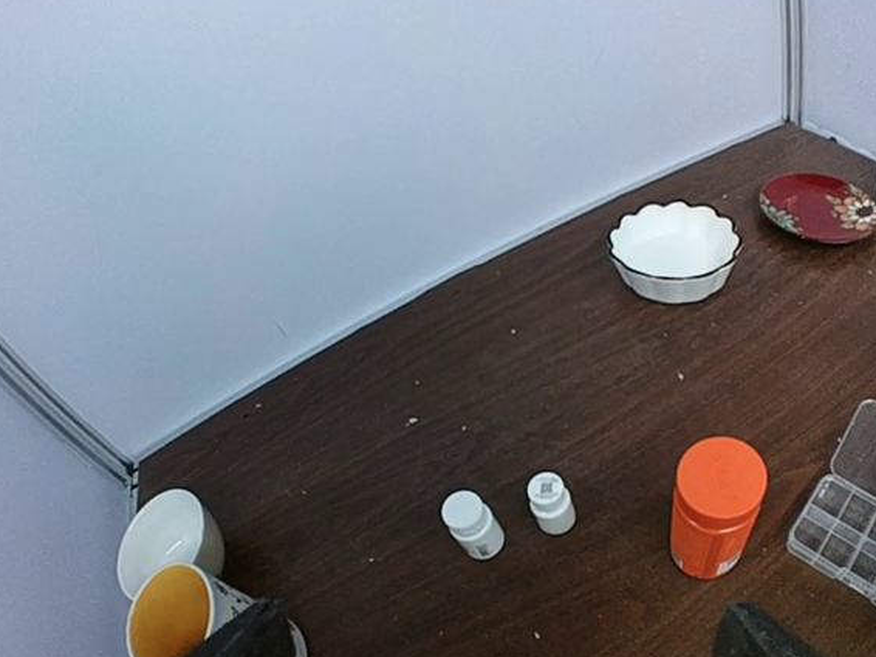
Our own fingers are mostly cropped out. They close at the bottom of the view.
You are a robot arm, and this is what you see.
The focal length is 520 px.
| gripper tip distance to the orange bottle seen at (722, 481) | 21 centimetres |
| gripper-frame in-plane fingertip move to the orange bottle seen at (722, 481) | right: 12 centimetres, then down: 8 centimetres |
